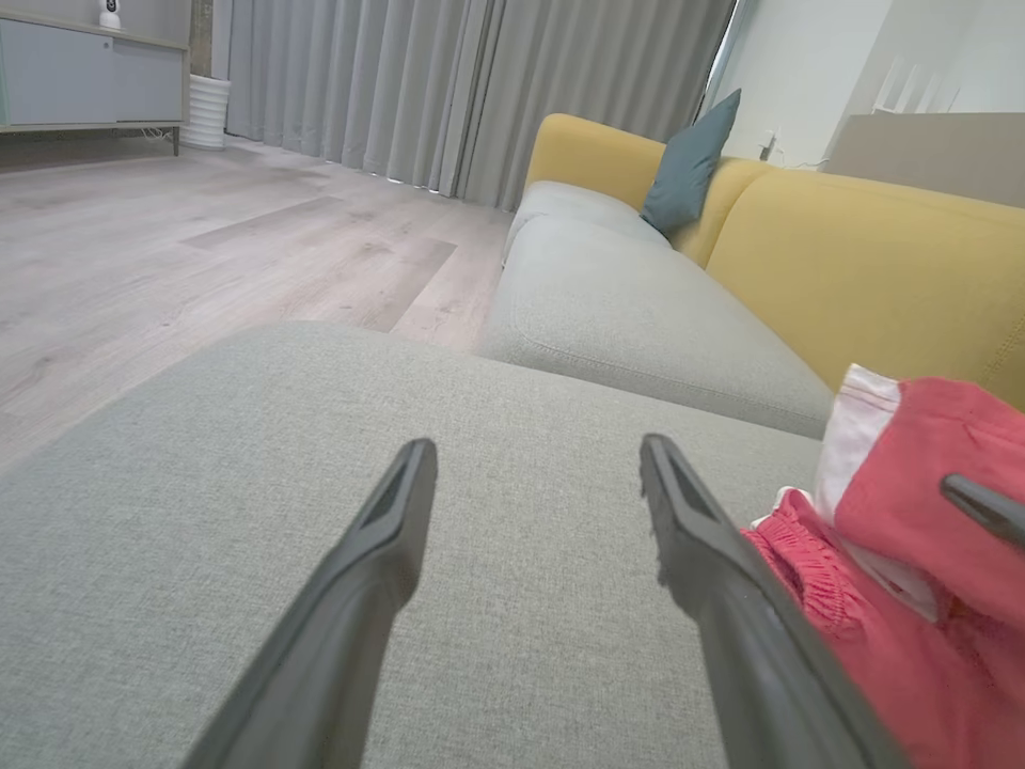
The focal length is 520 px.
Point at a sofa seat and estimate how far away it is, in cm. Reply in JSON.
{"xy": [613, 316], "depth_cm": 78.4}
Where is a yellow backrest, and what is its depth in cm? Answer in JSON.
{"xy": [907, 281], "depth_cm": 80.1}
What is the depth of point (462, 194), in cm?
366.0
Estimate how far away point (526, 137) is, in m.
3.50
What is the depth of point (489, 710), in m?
0.21
